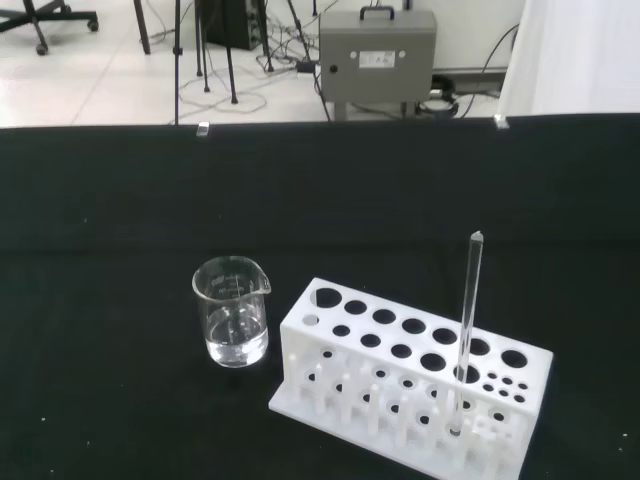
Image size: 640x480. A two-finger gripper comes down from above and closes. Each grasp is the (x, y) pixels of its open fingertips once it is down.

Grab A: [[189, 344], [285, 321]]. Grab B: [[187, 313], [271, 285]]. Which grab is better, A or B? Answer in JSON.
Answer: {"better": "B", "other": "slips"}

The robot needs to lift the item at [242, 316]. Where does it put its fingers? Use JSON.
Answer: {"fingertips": [[187, 305], [278, 290]]}

